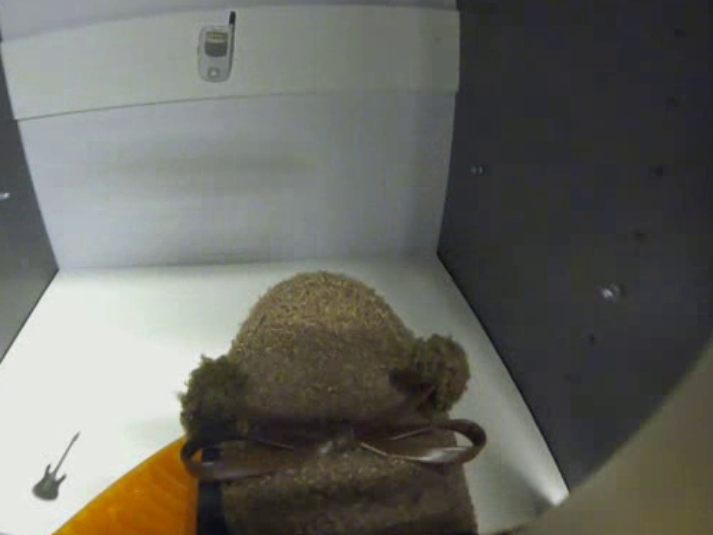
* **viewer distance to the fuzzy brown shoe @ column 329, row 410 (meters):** 0.12
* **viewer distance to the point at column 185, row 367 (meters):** 0.28
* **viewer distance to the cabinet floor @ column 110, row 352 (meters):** 0.29
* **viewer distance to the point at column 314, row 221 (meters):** 0.39
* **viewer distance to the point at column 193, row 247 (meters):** 0.39
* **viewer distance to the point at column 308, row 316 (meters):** 0.15
